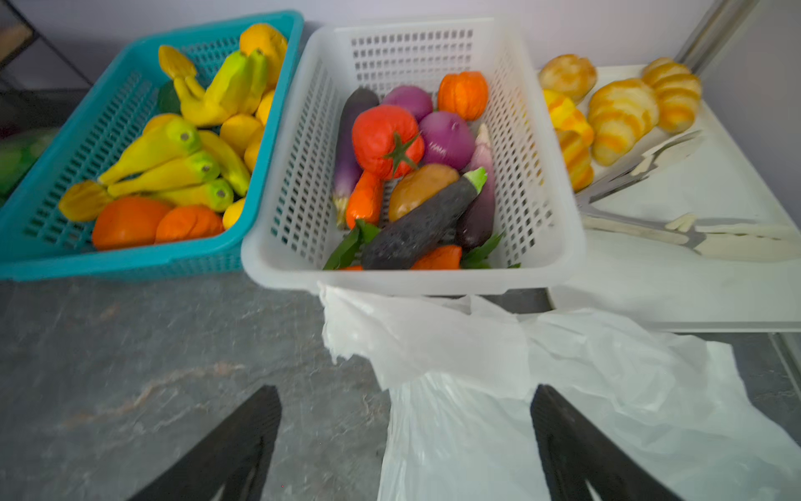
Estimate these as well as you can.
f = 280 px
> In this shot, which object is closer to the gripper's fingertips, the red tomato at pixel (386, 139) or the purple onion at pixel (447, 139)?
The red tomato.
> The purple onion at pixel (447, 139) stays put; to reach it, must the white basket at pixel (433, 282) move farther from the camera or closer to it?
Farther.
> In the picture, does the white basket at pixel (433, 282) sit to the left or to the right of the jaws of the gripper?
Right.
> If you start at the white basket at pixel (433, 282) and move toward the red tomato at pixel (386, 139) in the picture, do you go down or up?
Up.
